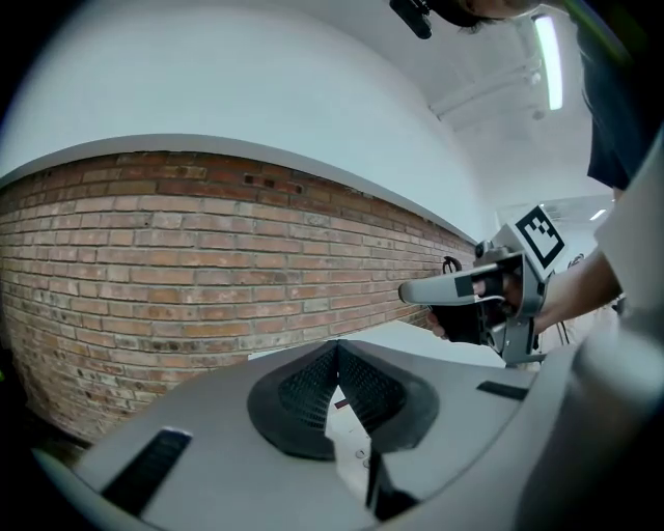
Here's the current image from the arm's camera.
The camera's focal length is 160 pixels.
(1) The point at (201, 218) — depth?
Solution: 40.7 cm.
(2) Compare the depth of the point at (333, 208) and the point at (219, 317); which is closer to the camera?
Solution: The point at (219, 317).
(3) Depth of the point at (195, 315) from the viewer?
Solution: 39.4 cm.
(4) Determine whether the point at (472, 187) or the point at (420, 254) is closer to the camera.
Solution: The point at (420, 254).
(5) What's the depth to the point at (225, 206)?
Solution: 44.7 cm.
(6) distance from the point at (195, 315) to the point at (201, 218)?
Solution: 31.5 cm.
(7) What's the straight distance from the point at (219, 317) over to the point at (225, 206)?
Solution: 37.0 cm.
